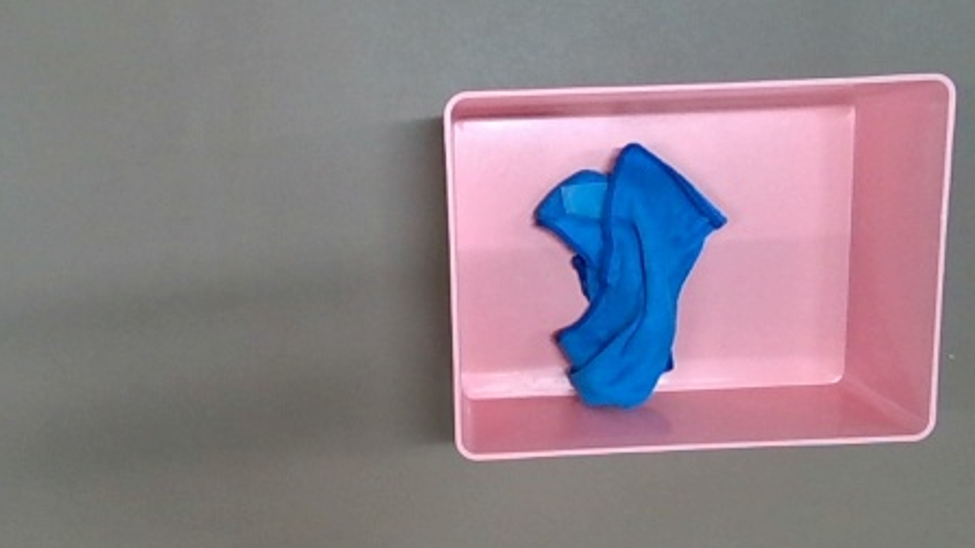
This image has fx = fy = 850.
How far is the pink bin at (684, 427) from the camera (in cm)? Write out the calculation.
Actual span: about 33.1 cm
Opposite edges: (451, 277), (942, 258)
Apparent span = sqrt((942 - 451)^2 + (277 - 258)^2) = 491 px
Distance from the camera = focal length * actual span / apparent span = 850 * 33.1 / 491 = 57.3 cm
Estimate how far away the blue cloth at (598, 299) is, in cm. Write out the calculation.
Actual span: about 17.5 cm
Opposite edges: (570, 379), (652, 154)
Apparent span = sqrt((652 - 570)^2 + (379 - 154)^2) = 239 px
Distance from the camera = focal length * actual span / apparent span = 850 * 17.5 / 239 = 62.2 cm
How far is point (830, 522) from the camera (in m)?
0.673
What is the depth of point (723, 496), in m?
0.669
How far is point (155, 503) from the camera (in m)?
0.673
